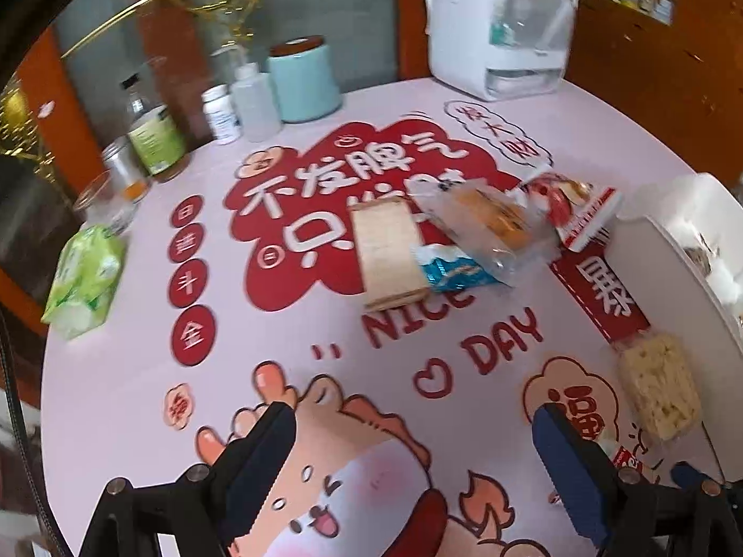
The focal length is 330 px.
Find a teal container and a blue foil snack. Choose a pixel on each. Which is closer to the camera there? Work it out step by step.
Teal container: pixel (299, 63), depth ≈ 35.0 cm
Blue foil snack: pixel (449, 269), depth ≈ 25.6 cm
Depths: 25.6 < 35.0
Closer: blue foil snack
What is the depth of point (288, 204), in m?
0.338
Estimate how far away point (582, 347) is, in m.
0.250
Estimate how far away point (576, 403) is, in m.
0.226
